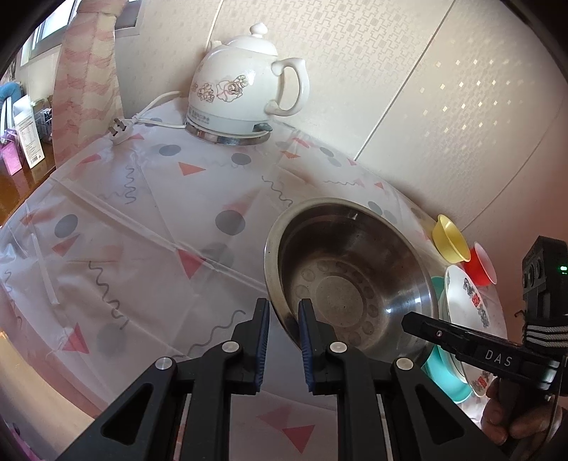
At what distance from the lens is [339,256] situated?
0.210 m

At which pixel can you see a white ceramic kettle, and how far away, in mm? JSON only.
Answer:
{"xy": [245, 84], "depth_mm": 226}

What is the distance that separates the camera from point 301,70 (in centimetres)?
21.2

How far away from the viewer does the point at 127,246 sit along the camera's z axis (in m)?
0.157

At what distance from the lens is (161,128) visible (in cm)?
26.9

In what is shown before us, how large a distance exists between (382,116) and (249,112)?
0.883 ft

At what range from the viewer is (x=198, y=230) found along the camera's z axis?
0.195m

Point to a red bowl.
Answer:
(480,264)

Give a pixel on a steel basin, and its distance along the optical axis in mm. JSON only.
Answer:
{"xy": [351, 273], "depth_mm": 208}

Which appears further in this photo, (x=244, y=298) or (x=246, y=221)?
(x=246, y=221)

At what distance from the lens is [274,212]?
24.4 cm

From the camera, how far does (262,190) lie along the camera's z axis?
0.846 ft

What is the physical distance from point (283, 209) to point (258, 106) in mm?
160

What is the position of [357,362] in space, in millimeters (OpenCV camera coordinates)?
(26, 41, 66)

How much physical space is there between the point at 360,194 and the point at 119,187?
1.149ft

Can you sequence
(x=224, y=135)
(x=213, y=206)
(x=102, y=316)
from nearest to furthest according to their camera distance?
(x=102, y=316) → (x=213, y=206) → (x=224, y=135)

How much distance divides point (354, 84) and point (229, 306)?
42.4cm

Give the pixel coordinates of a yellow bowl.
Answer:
[449, 239]

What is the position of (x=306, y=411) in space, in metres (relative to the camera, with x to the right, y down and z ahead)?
(0.019, 0.128, 0.135)

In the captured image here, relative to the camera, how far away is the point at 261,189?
10.19 inches

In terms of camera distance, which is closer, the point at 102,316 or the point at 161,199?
the point at 102,316

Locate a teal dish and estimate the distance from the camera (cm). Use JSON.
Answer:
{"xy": [443, 369], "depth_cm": 17.0}
